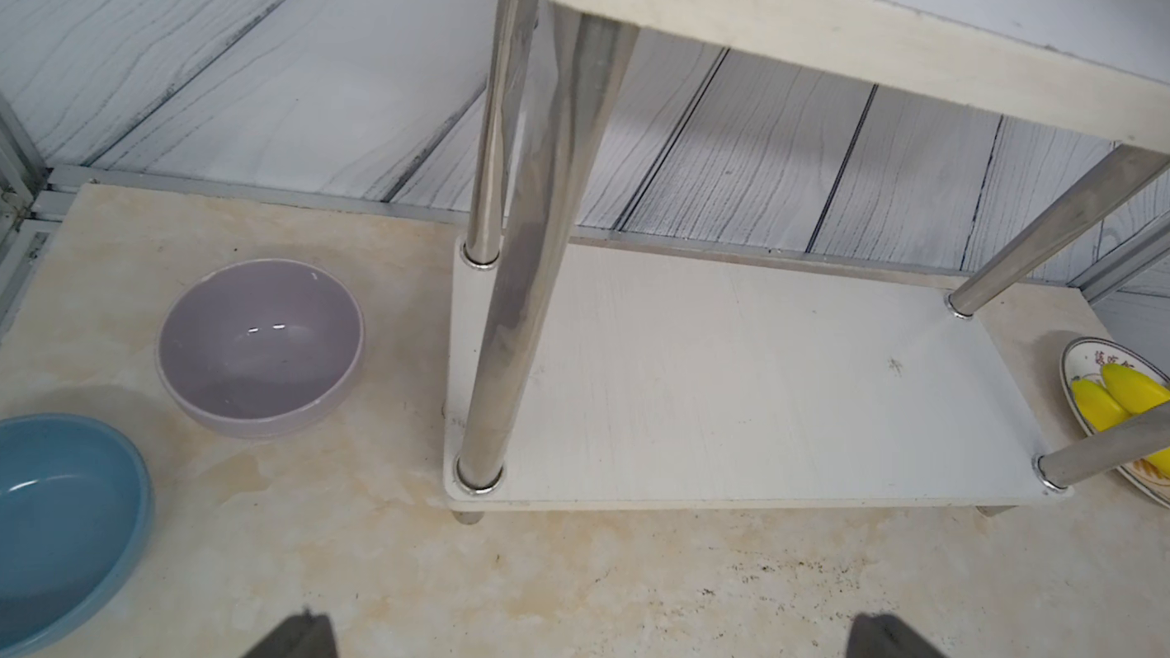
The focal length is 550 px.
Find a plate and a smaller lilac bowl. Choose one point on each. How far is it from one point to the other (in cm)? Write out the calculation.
Plate: at (1086, 354), depth ≈ 60.4 cm
Smaller lilac bowl: at (261, 336), depth ≈ 37.6 cm
Offset in the image plane ≈ 77.0 cm
Depth offset = 60.4 - 37.6 = 22.8 cm
Distance = sqrt(offset in the image plane^2 + depth offset^2) = sqrt(77.0^2 + 22.8^2) = 80.3 cm
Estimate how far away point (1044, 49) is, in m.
0.12
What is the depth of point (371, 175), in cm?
49.6
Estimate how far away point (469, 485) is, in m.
0.32
